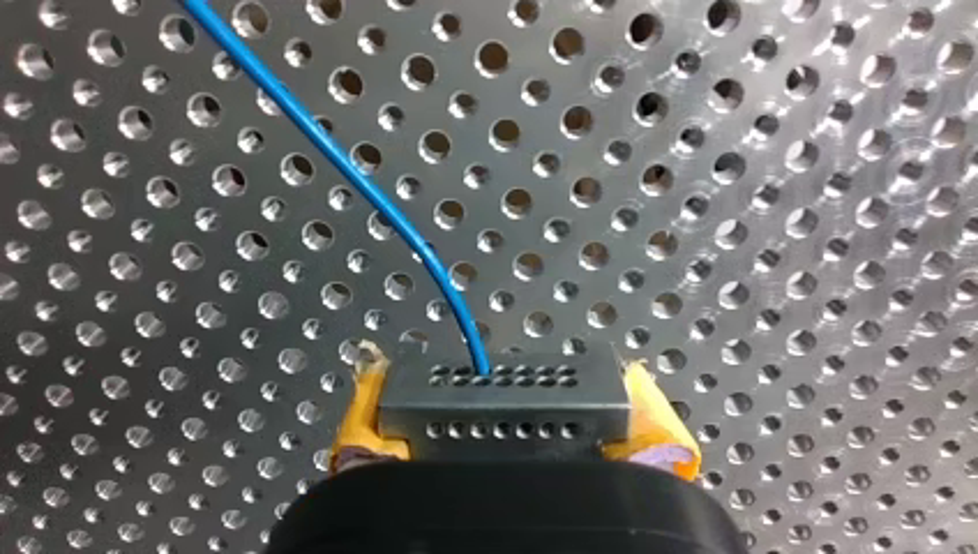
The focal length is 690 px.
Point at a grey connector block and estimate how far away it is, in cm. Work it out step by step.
Location: (540, 409)
Opposite edges: (381, 406), (628, 400)
Size in the image = sqrt((628 - 381)^2 + (406 - 400)^2) = 247 px
Actual size: about 4.2 cm
Depth = focal length * actual size / size in the image = 690 * 4.2 / 247 = 11.7 cm
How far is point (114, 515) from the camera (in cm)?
25.2
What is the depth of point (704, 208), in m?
0.202
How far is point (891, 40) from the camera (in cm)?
18.2
